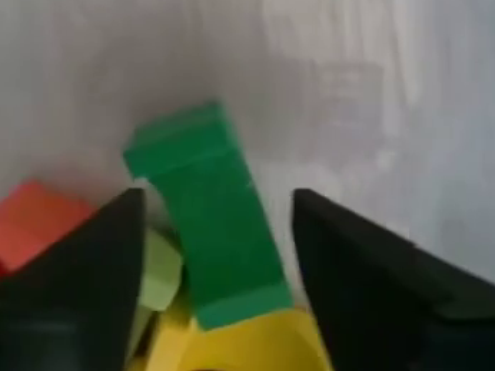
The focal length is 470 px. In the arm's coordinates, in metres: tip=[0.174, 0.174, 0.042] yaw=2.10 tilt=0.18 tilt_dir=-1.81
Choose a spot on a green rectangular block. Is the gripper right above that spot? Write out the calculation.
Green rectangular block: at (208, 217)
Spot straight below the gripper: (227, 187)
Error right in the image: about -0.005 m
Error up in the image: about -0.009 m
Image right, in the arm's axes = (cos(yaw), sin(yaw)) = (cos(2.10), sin(2.10)) = (-0.505, 0.863)
Image up, in the arm's axes = (-sin(yaw), cos(yaw)) = (-0.863, -0.505)
Move = error right * image right + error up * image up = -0.005 * (-0.505, 0.863) + (-0.009) * (-0.863, -0.505) = (0.010, 0.000) m
Target = tip + move = (0.174, 0.174) + (0.010, 0.000) = (0.184, 0.174) m
Distance to move = sqrt(0.010^2 + 0.000^2) = 0.010 m
Lined up (within 0.02 m)? 0.010 < 0.02, so yes
